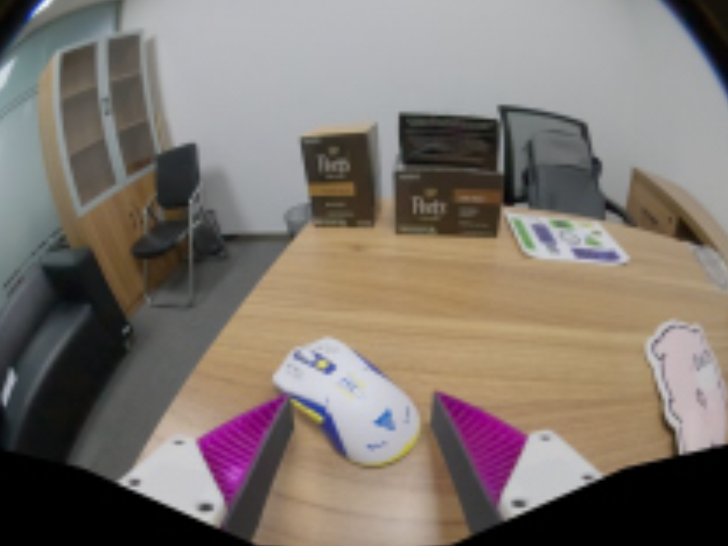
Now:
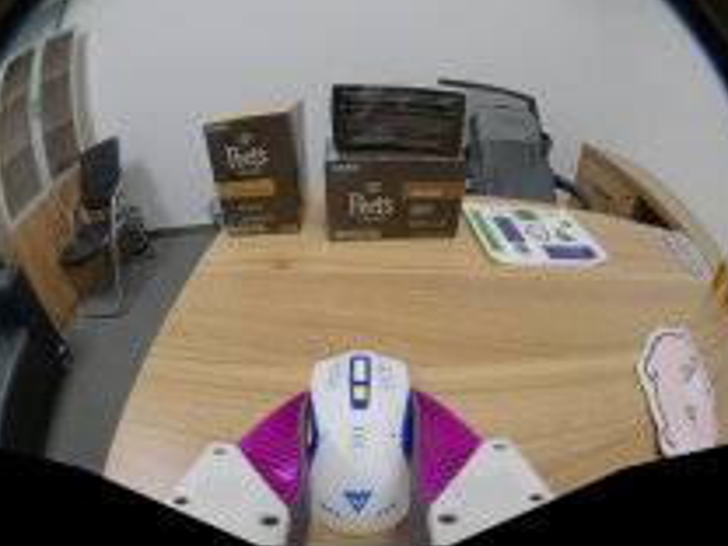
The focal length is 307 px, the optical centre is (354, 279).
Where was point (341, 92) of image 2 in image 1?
[406, 120]
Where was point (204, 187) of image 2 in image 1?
[281, 198]
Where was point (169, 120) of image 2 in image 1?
[248, 132]
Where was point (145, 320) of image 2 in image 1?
[214, 313]
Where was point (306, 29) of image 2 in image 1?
[376, 54]
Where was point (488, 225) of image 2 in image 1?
[525, 230]
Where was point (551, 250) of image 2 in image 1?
[578, 251]
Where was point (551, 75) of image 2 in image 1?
[602, 99]
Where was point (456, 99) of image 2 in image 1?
[492, 124]
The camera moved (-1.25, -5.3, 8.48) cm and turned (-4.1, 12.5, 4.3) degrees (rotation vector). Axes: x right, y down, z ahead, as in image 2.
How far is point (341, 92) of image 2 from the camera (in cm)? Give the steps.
In image 1: (406, 120)
Lens distortion: too large to triangulate
Depth by eye ≈ 25.3 cm
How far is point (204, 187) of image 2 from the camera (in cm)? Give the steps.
In image 1: (281, 198)
Lens distortion: too large to triangulate
Depth by eye ≈ 160.4 cm
